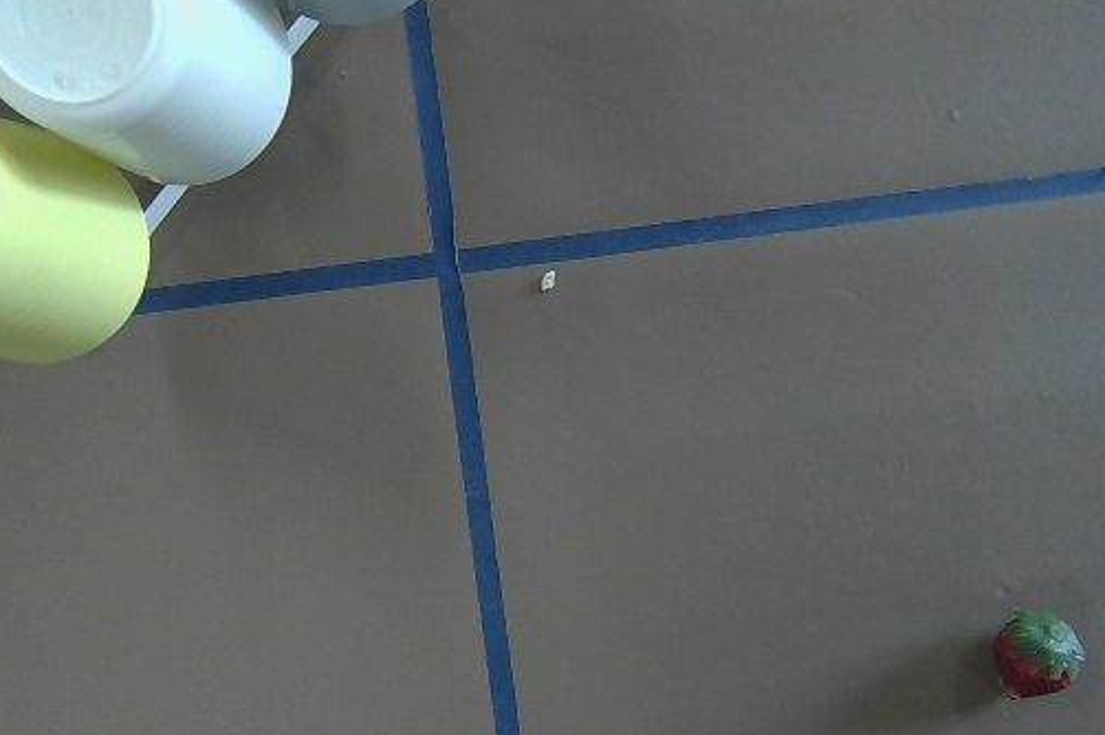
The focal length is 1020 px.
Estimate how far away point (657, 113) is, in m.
0.40
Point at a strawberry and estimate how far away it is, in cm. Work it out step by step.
Position in the image: (1037, 648)
Edges: (1033, 612), (1046, 695)
Apparent size = sqrt((1046 - 1033)**2 + (695 - 612)**2) = 84 px
True size ~ 3.1 cm
Distance = focal length * true size / apparent size = 1020 * 3.1 / 84 = 37.6 cm
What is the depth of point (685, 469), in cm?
41.1
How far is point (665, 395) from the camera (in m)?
0.41
